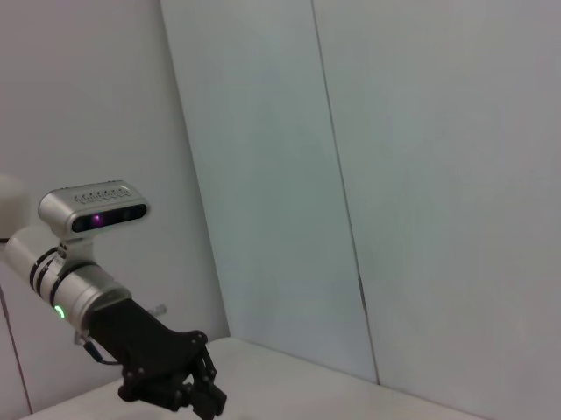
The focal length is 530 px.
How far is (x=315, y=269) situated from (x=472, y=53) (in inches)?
15.05

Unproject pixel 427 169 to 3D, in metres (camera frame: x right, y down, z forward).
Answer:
(0.150, -0.045, 0.567)

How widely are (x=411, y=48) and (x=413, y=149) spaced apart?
104mm

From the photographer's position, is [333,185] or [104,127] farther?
[104,127]

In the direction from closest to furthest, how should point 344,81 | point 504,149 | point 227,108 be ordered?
point 504,149, point 344,81, point 227,108

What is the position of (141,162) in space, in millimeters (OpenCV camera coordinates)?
(-258, -88, 947)

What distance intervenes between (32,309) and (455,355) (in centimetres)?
64.2

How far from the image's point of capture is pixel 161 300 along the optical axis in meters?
0.977

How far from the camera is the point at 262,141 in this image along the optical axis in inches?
31.62

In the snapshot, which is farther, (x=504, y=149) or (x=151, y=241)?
(x=151, y=241)

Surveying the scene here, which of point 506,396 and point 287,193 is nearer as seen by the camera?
point 506,396

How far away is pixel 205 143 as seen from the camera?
0.947 meters

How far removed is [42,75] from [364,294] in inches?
23.66

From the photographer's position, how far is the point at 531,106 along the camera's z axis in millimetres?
463

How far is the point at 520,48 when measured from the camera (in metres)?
0.460

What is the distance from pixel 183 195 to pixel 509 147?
64.9cm

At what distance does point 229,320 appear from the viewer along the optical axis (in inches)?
40.73

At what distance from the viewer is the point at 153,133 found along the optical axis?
959mm

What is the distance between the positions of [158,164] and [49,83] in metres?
0.218

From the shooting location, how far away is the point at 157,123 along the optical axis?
962mm

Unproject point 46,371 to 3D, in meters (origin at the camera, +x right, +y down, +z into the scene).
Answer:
(-0.386, 0.258, 0.863)

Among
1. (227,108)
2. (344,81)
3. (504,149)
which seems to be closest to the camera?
(504,149)

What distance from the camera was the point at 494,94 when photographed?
0.487 m
